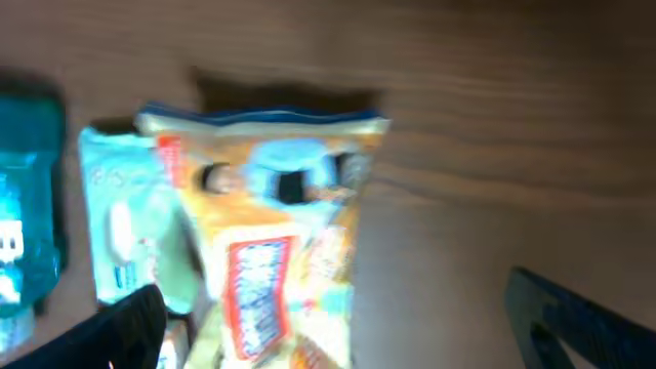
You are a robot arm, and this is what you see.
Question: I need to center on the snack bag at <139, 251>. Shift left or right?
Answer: Left.

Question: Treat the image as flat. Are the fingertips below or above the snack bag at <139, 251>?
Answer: Below.

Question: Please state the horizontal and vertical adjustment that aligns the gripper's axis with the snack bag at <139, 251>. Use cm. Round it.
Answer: Left 12 centimetres and down 6 centimetres.

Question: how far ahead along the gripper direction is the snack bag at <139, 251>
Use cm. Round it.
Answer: 10 centimetres.

